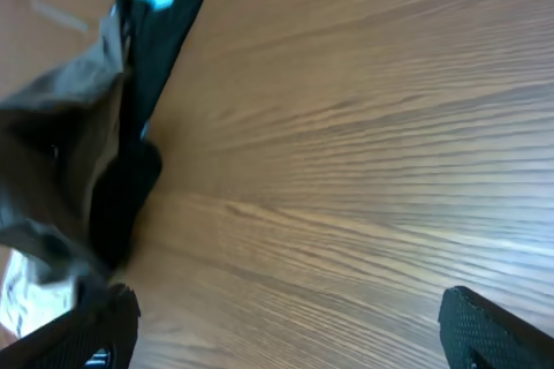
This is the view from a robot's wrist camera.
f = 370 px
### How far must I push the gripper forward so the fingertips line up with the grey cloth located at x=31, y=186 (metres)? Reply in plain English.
0.300 m forward.

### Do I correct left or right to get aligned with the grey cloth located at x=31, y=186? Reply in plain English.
The grey cloth located at x=31, y=186? left.

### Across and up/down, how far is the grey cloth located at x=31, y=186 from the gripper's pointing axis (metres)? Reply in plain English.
Move 0.293 m left and 0.122 m down.

